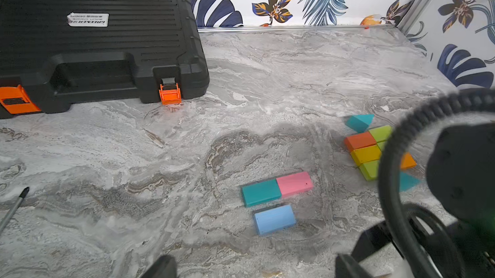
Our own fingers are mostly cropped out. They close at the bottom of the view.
- How far forward must the end effector still travel before its fingertips draw even with the pink block at [295, 184]?
- Roughly 0.244 meters.
- How far forward must the end effector still travel before its fingertips draw even with the black case at [70, 64]?
- Roughly 0.321 meters.
- How far forward must the end effector still travel before its fingertips draw even with the blue block at [273, 219]?
- Roughly 0.199 meters.
- Does aligning the hand with the blue block at [273, 219] involve moving right? Reply YES or NO.
- YES.
- up or down, gripper frame, gripper line to the black case at [70, 64], how far
- Up 0.026 meters.
